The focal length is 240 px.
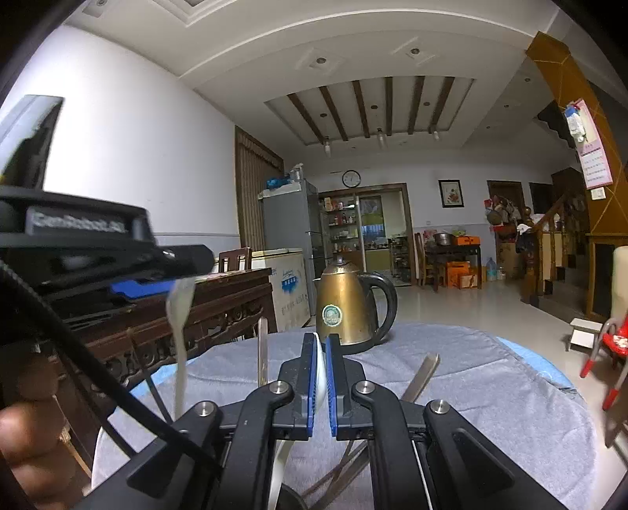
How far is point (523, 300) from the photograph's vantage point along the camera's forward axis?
2.276 metres

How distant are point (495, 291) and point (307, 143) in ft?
13.066

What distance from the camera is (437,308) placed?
2724 millimetres

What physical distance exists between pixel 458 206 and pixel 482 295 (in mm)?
2013

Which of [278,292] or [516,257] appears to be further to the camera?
[516,257]

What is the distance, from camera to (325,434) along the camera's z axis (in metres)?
0.286

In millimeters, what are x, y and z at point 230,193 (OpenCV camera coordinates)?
(-993, -950, 2498)

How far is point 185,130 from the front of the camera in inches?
66.54

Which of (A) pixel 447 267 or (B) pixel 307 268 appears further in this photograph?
(A) pixel 447 267

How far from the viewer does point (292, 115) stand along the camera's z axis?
9.113 feet

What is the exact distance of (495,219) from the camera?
374.0cm

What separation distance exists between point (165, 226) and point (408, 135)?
3975 millimetres

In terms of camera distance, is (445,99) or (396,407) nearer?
(396,407)

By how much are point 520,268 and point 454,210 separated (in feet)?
5.642

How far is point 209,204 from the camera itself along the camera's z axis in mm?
2131

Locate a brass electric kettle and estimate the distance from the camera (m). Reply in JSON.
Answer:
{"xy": [345, 310], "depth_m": 0.555}

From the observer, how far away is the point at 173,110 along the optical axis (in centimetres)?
149.4

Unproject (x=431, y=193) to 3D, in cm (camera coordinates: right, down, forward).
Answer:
(220.0, -163.0, 413.3)
